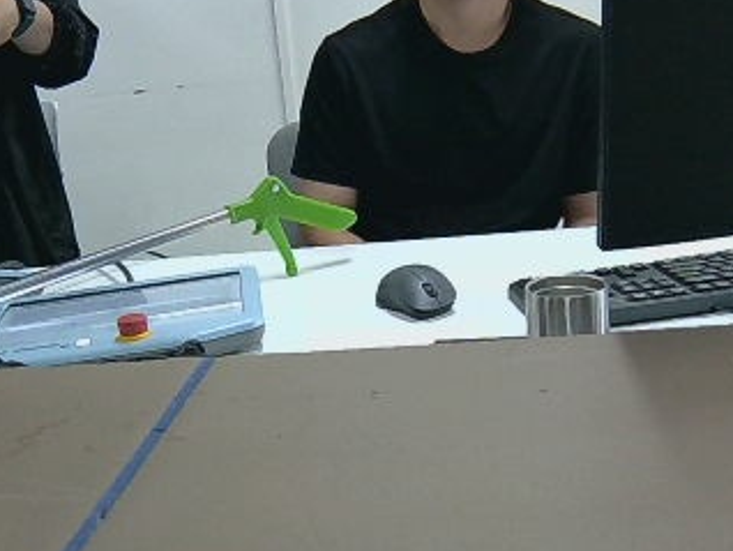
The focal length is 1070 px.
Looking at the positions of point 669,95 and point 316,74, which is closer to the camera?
point 669,95

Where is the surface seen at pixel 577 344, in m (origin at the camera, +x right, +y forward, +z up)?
(0.136, 0.685, -0.045)

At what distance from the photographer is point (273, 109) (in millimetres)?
2626

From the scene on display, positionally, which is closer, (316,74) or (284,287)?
(284,287)

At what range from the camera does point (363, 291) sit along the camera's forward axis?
120.4 cm

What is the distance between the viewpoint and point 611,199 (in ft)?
2.465

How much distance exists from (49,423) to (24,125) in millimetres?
1292

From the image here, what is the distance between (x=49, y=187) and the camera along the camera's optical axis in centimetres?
187.7

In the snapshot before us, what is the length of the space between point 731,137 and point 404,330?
402 mm

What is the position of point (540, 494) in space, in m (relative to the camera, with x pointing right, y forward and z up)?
(0.083, 0.502, -0.104)

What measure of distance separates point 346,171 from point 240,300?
1.709 feet

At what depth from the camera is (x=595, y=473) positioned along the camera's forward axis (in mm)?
515

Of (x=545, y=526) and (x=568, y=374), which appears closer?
(x=545, y=526)

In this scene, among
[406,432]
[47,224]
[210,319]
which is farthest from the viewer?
[47,224]

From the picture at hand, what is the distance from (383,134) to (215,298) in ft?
1.711

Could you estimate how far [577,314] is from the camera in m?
0.734

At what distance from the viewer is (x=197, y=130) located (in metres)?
2.652

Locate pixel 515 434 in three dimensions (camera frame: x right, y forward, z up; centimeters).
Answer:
(8.0, 56.8, -8.5)

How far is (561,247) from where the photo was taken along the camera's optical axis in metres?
1.300

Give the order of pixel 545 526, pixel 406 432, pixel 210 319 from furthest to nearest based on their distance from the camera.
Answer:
1. pixel 210 319
2. pixel 406 432
3. pixel 545 526

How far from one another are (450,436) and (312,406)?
0.101m

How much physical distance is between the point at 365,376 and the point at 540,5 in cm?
104.9

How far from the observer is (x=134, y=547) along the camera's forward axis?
49.1cm
